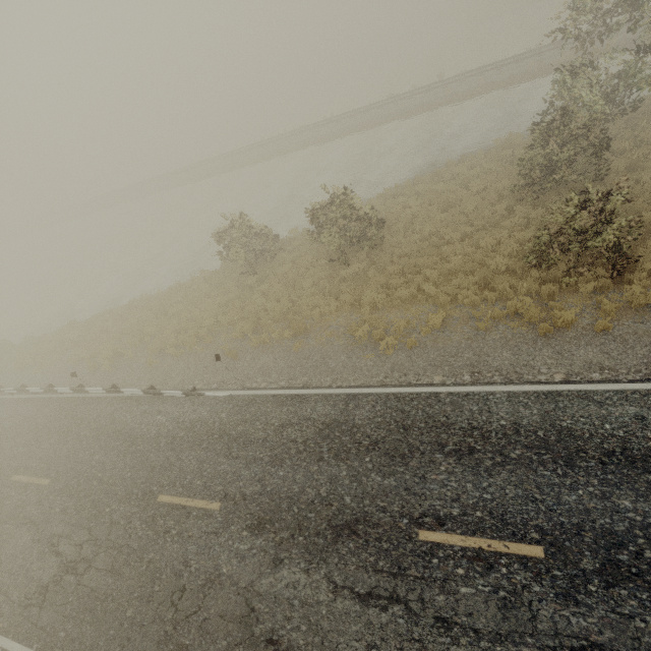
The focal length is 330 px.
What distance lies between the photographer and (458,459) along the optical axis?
25.0 feet

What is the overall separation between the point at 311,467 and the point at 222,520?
8.69 ft

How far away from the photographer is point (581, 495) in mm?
6398

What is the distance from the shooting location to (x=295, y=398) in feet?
34.6

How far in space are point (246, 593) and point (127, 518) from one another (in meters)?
4.59

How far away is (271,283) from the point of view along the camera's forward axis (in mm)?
15938

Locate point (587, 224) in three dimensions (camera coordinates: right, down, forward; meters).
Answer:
(7.22, -2.79, 8.97)

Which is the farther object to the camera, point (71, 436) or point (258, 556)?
point (71, 436)

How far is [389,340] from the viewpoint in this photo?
34.3 feet

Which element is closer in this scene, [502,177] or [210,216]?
[502,177]

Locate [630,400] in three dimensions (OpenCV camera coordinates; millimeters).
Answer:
(6877, 1688, 7348)

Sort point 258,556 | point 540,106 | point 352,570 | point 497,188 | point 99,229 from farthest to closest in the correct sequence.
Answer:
point 99,229, point 540,106, point 497,188, point 258,556, point 352,570

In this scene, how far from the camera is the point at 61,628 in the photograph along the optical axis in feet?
26.2

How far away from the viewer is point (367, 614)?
6230mm

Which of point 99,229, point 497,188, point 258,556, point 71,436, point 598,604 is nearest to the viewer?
point 598,604

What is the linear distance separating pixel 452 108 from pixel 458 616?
31.8 meters

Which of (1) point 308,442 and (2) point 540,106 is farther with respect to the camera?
(2) point 540,106
